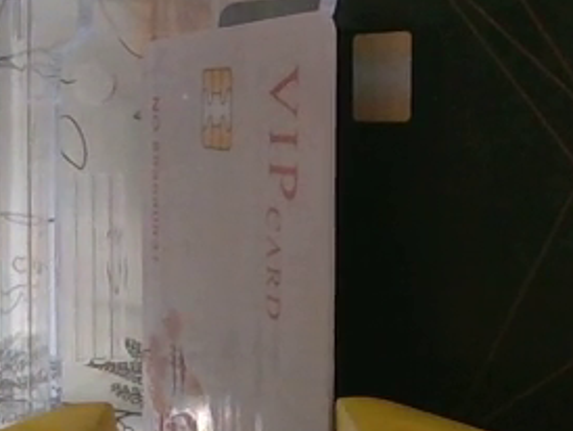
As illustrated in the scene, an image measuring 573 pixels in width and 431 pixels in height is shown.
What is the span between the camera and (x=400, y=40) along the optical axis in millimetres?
98

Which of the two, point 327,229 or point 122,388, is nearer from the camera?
point 327,229

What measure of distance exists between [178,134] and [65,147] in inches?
1.63

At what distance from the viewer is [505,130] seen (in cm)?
9.0

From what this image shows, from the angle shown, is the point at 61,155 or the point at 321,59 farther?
the point at 61,155

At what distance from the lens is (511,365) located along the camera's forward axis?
9.3cm

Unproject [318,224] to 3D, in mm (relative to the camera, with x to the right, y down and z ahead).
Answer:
(4, 1, 94)

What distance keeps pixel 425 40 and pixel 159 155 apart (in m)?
0.050

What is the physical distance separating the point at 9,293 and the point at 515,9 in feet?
0.355

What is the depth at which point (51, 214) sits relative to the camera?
0.508 feet

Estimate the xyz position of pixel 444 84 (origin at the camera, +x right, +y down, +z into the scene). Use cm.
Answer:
(1.8, -1.5, 9.5)

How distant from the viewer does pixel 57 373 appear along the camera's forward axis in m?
0.159

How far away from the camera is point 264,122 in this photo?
10.3 centimetres

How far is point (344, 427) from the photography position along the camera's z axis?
9.0cm

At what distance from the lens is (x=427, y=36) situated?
3.76 inches

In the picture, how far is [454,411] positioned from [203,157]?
4.7 centimetres

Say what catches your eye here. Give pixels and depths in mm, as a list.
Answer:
- pale pinkish card (243, 235): 108 mm

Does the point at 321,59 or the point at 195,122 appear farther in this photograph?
the point at 195,122
